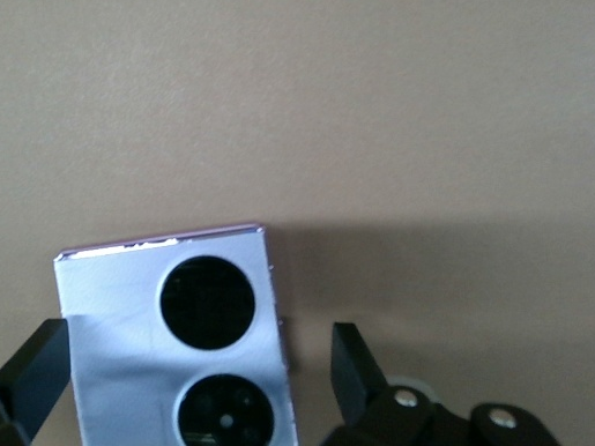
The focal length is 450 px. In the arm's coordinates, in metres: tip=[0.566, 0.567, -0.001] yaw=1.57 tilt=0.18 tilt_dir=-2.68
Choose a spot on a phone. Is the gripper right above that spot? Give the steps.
Phone: pixel (176, 341)
Where the gripper would land: (204, 333)
Offset right in the image: about -0.006 m
Offset up in the image: about 0.003 m
Image right, in the arm's axes = (cos(yaw), sin(yaw)) = (cos(1.57), sin(1.57)) = (0.001, 1.000)
Image up, in the arm's axes = (-sin(yaw), cos(yaw)) = (-1.000, 0.001)
Move = offset right * image right + offset up * image up = -0.006 * (0.001, 1.000) + 0.003 * (-1.000, 0.001) = (-0.003, -0.006) m
Goal = tip + move = (0.566, 0.567) + (-0.003, -0.006) = (0.563, 0.561) m
Distance to move = sqrt((-0.003)^2 + (-0.006)^2) = 0.007 m
Lined up (within 0.02 m)? 0.007 < 0.02, so yes
